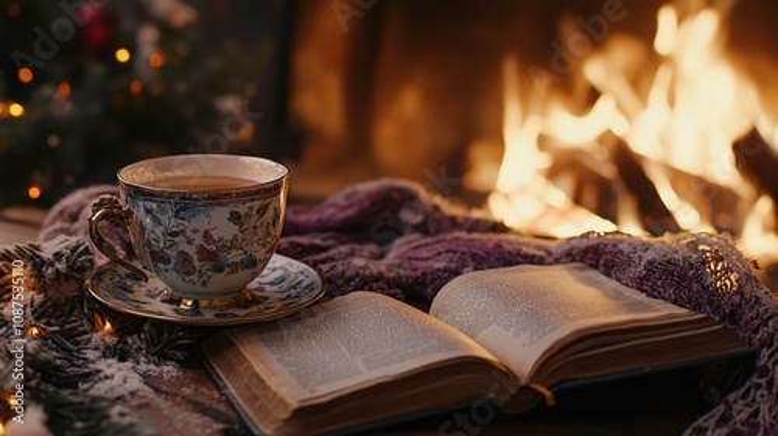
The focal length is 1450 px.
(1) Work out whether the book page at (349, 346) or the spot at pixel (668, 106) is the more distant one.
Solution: spot at pixel (668, 106)
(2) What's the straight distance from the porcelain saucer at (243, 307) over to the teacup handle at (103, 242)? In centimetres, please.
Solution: 10
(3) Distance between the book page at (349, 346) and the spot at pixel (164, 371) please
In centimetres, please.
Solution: 11
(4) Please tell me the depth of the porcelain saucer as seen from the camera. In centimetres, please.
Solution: 88
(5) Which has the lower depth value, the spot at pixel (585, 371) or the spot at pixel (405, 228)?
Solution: spot at pixel (585, 371)
